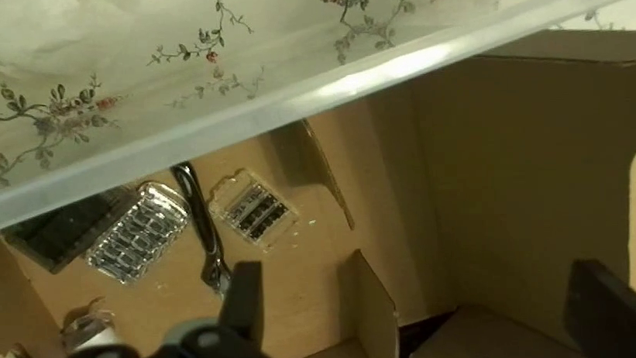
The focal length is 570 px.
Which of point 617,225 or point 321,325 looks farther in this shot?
point 321,325

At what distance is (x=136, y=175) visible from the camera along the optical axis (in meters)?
0.205

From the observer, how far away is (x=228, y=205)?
47.7 centimetres

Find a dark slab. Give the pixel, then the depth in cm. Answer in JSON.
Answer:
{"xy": [68, 226], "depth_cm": 43.4}

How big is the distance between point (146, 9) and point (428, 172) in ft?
0.882

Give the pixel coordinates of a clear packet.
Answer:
(253, 208)

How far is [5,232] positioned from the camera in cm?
43.2

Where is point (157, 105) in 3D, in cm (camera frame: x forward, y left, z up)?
(43.2, 12.1, 5.5)

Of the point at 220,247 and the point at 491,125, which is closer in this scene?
the point at 491,125

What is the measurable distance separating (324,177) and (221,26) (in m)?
0.143

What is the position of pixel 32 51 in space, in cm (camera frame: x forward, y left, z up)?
(36.7, 18.3, 8.1)

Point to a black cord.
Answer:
(202, 219)

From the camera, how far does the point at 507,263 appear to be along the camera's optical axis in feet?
1.511

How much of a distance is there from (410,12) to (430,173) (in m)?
0.139

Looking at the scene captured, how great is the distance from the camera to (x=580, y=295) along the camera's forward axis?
6.03 inches

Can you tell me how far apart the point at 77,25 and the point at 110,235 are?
16.4 cm

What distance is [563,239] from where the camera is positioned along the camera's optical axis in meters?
0.388

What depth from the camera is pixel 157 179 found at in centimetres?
45.4

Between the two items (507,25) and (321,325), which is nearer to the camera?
(507,25)

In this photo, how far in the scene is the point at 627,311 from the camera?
0.425 ft
